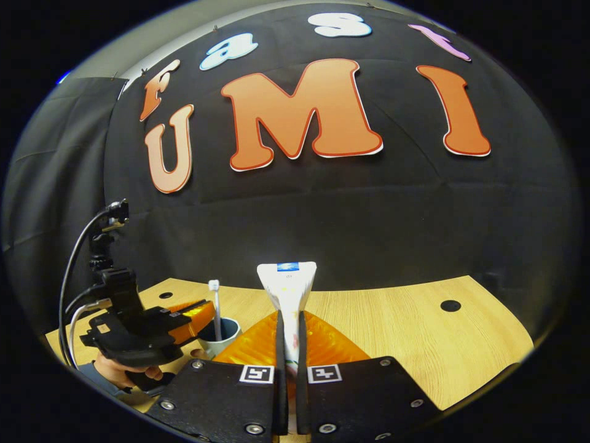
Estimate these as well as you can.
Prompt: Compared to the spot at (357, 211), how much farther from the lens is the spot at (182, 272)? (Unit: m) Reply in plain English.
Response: Looks like 0.241 m.

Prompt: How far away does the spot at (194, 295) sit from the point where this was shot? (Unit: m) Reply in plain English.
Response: The depth is 0.540 m.

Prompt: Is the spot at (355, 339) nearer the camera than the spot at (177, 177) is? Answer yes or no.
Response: Yes

